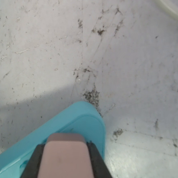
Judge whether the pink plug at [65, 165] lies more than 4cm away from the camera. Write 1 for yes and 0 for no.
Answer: 1
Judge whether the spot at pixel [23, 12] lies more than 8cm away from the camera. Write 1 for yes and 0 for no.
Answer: 1
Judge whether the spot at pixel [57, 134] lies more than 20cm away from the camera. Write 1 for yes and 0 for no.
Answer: 0
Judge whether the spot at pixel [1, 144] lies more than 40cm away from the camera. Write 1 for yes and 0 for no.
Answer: 0
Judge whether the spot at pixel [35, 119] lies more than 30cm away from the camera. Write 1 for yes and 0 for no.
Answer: 0
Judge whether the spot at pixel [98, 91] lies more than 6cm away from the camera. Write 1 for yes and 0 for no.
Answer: 1
